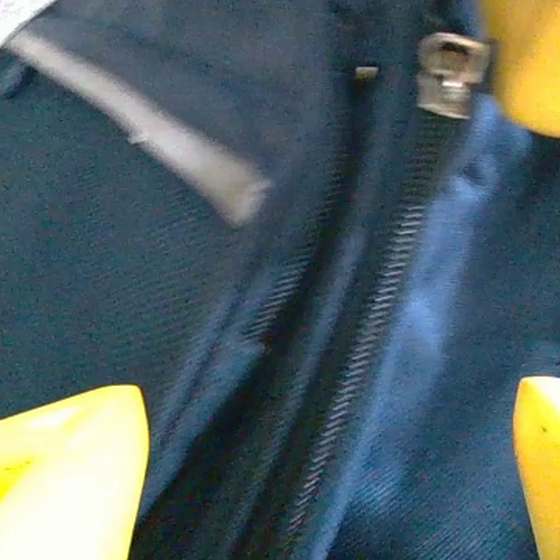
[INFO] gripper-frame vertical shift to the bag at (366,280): 0.009 m up.
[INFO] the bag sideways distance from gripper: 0.007 m to the right.
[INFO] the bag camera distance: 0.110 m.
